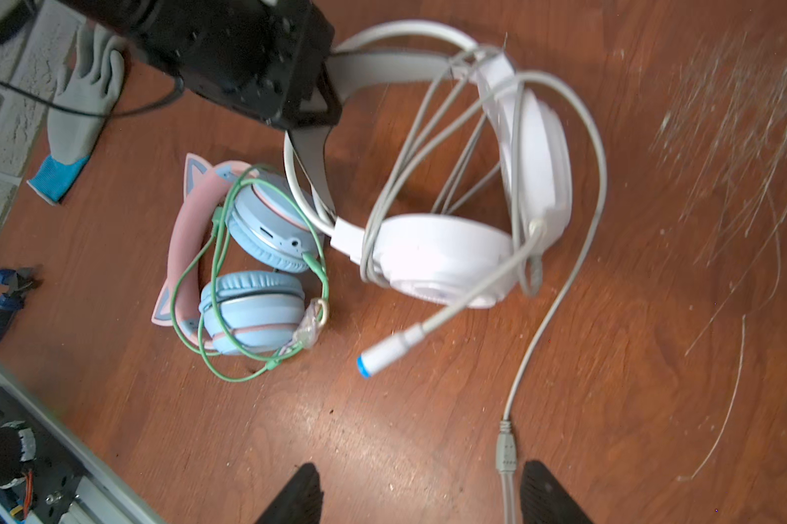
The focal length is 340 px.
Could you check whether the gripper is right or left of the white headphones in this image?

left

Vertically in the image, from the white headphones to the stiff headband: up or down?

up

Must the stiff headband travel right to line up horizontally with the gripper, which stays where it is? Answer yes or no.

yes

